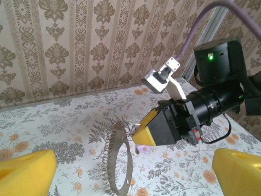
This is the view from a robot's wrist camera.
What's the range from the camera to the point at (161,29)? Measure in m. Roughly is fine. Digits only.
0.65
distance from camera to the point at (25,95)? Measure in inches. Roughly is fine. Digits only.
21
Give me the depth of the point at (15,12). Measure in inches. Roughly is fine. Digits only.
15
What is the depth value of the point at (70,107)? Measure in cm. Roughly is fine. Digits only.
55
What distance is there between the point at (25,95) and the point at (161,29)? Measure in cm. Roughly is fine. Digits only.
56
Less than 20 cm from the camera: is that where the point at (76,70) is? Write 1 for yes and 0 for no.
0
